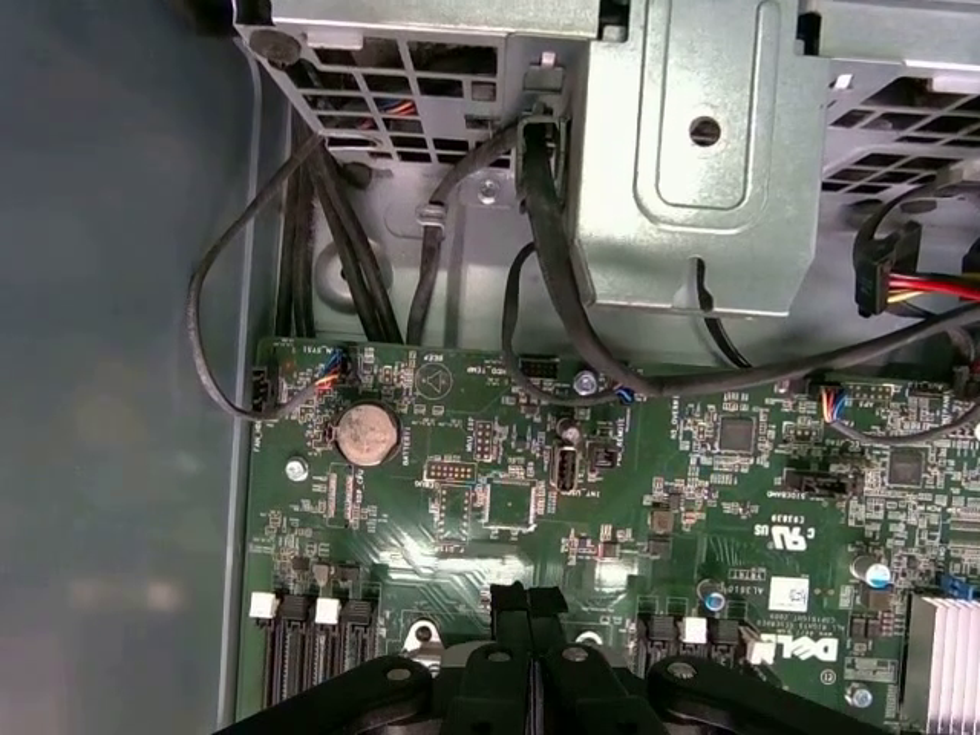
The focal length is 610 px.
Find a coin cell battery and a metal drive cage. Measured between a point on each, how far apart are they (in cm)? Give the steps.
Coin cell battery: at (365, 434), depth ≈ 19.7 cm
Metal drive cage: at (705, 170), depth ≈ 11.9 cm
Offset across the image ≈ 10.2 cm
Depth offset = 19.7 - 11.9 = 7.8 cm
Distance = √(offset across the image² + depth offset²) = √(10.2² + 7.8²) = 12.8 cm
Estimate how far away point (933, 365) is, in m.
0.21
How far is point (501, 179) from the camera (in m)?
0.21
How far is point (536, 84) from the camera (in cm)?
14.2
